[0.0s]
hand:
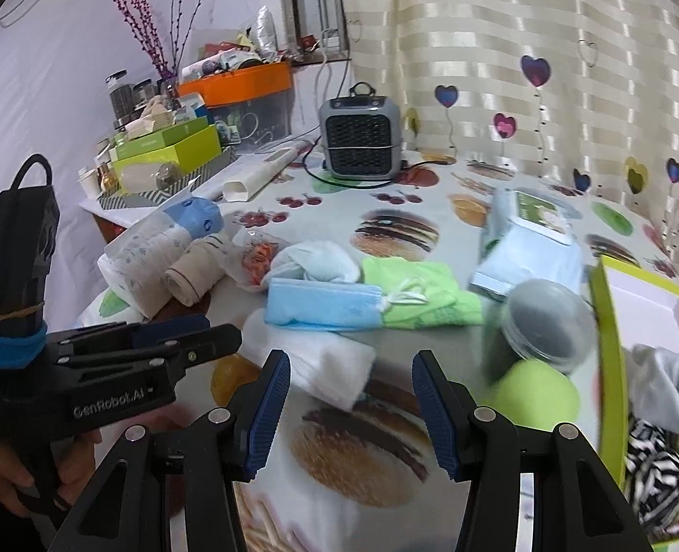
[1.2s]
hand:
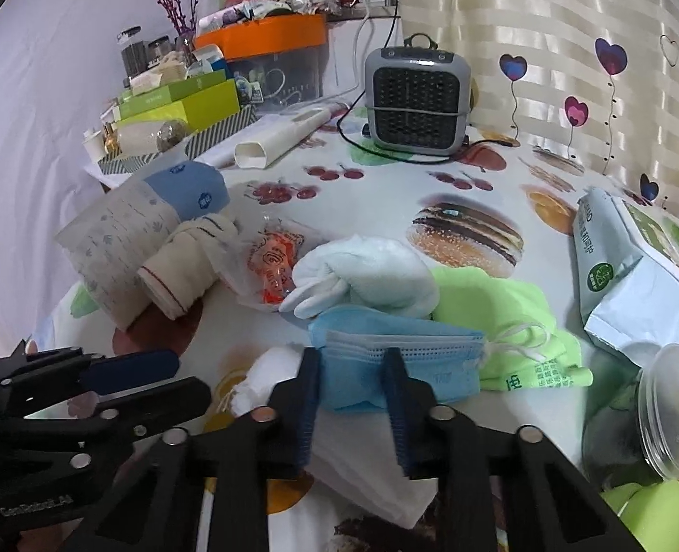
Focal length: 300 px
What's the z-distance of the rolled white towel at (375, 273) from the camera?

14.2 centimetres

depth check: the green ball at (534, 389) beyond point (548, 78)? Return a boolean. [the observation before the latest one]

False

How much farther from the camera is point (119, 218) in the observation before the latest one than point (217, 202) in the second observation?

28.3 centimetres

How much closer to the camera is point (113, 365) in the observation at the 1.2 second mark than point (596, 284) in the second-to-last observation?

10.5 centimetres

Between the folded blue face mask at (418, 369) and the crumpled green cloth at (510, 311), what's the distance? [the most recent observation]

8.6 centimetres

